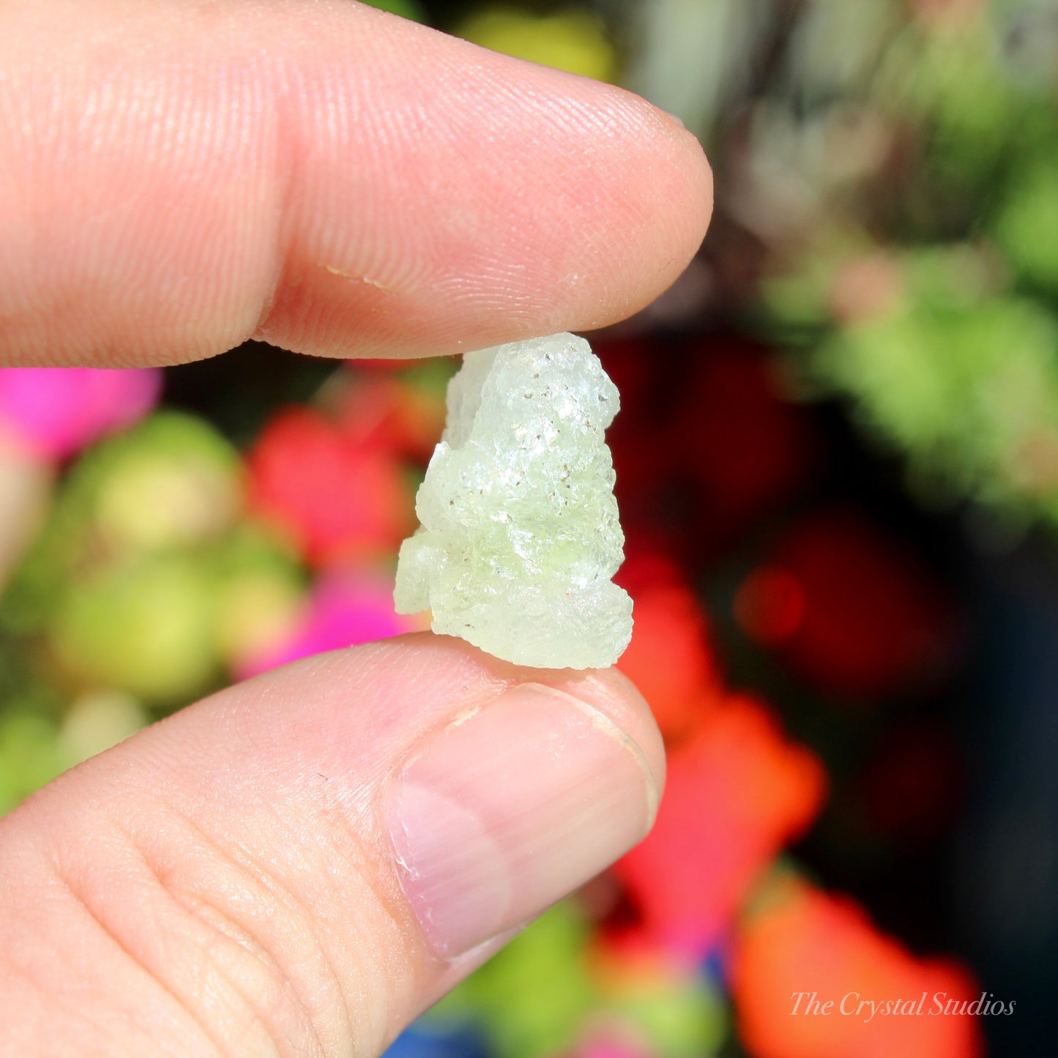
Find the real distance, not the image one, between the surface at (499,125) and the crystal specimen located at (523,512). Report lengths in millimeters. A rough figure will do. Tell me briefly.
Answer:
Roughly 23 mm.
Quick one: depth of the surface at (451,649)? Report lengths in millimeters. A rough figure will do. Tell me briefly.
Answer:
94 mm or so.
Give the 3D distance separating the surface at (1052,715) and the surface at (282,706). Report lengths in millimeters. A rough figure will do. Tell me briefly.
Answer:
I get 68 mm.
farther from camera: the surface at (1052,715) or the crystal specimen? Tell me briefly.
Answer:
That would be the surface at (1052,715).
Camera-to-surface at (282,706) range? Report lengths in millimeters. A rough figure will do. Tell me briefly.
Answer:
The camera is 92 mm from the surface at (282,706).
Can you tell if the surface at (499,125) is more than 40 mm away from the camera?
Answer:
Yep
